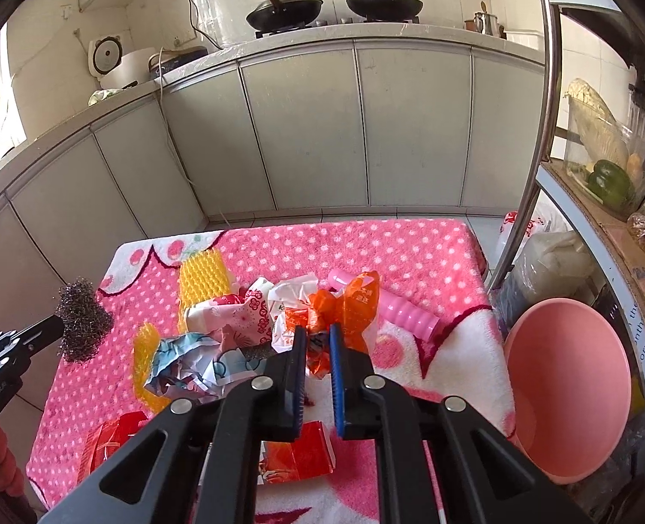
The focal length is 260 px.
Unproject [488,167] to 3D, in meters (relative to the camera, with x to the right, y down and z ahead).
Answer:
(0.652, -0.371, 0.842)

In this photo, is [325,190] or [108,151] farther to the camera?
[325,190]

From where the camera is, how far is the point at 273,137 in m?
0.891

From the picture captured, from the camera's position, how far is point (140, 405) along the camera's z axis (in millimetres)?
182

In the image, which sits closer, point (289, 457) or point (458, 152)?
point (289, 457)

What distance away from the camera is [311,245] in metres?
0.294

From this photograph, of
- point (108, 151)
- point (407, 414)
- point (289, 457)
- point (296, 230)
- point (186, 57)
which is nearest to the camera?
point (407, 414)

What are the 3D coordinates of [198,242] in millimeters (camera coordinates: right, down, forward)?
(-165, -26, 324)

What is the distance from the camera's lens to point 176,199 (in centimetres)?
98.3

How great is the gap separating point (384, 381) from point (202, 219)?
4.200 ft

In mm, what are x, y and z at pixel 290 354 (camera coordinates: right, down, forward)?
(-12, 35, 96)

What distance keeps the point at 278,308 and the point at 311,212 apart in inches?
39.82

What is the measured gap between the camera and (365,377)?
8.3cm

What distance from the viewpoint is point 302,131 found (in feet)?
2.829

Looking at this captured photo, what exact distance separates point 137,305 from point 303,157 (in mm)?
823

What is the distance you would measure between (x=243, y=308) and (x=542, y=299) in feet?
1.930

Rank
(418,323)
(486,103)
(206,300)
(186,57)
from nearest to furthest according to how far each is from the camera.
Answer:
(418,323)
(206,300)
(486,103)
(186,57)

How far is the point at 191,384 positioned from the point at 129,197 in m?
0.868

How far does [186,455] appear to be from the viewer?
0.049m

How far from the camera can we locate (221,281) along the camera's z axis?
0.234 m

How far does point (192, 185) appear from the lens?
1.068m

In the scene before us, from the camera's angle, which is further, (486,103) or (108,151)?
(486,103)

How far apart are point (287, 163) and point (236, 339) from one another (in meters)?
0.892
